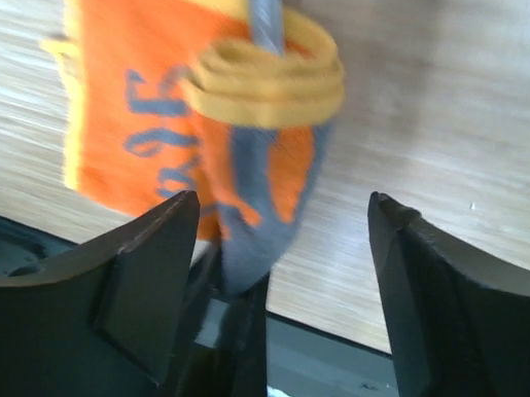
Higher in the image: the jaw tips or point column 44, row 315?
the jaw tips
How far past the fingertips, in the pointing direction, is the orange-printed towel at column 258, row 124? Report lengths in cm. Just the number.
2.0
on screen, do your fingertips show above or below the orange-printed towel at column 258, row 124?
below
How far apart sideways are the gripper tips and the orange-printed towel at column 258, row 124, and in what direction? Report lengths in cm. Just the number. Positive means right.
-0.8
